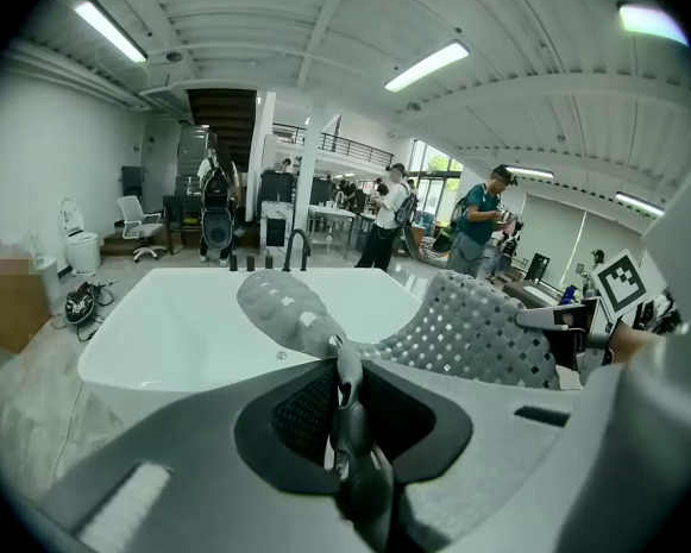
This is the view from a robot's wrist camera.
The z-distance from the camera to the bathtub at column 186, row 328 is 0.49 meters.
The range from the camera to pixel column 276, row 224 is 2.41 meters.
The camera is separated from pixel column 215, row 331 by 0.53 meters.
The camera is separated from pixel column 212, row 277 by 0.79 meters.
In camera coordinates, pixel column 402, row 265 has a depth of 3.42 meters.
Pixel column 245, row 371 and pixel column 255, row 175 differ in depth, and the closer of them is pixel column 245, row 371.
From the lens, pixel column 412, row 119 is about 2.39 meters away.
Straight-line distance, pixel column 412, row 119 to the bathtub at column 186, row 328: 3.87 meters.
